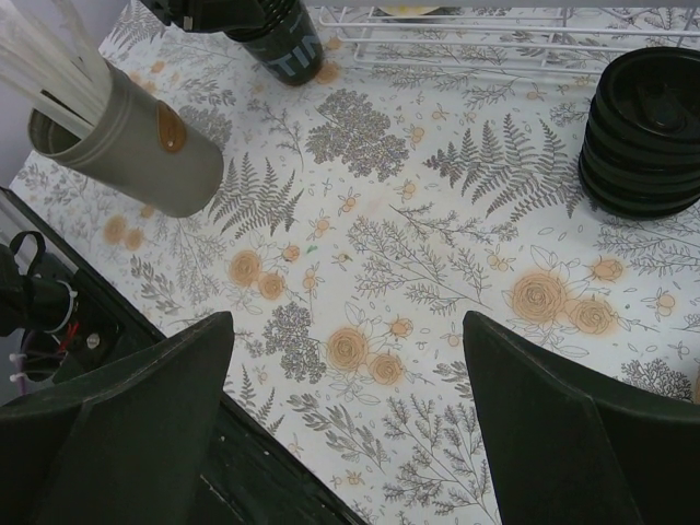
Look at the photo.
the grey utensil cup depth along approach from the jaw tips ... 26.4 cm
the dish rack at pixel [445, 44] distance from viewpoint ... 43.8 cm
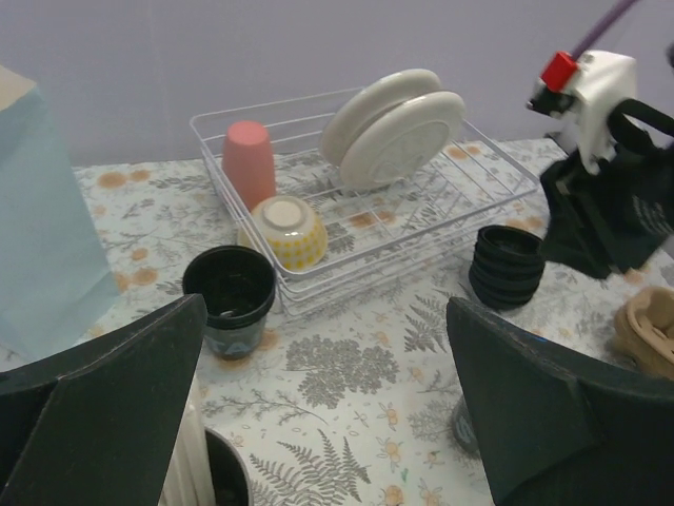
the cup at pixel [246, 150] depth along approach from the jaw tips ... 35.2 cm
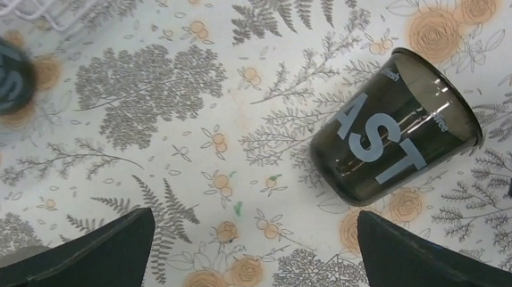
the black cup at pixel [7, 77] depth along approach from the jaw tips ... 14.3 cm
